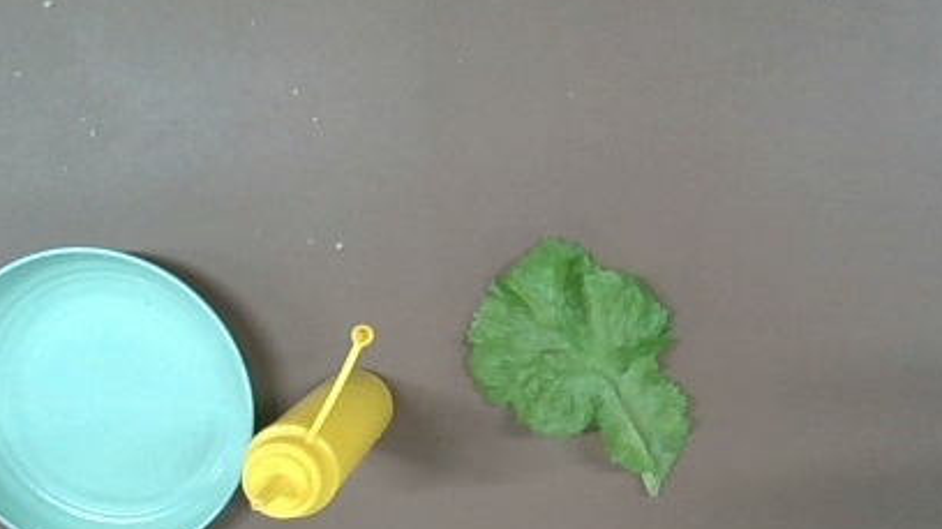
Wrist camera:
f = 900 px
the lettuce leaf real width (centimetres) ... 14.3
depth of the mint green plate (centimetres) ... 56.5
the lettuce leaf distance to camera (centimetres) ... 54.6
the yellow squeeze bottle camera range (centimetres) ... 41.6
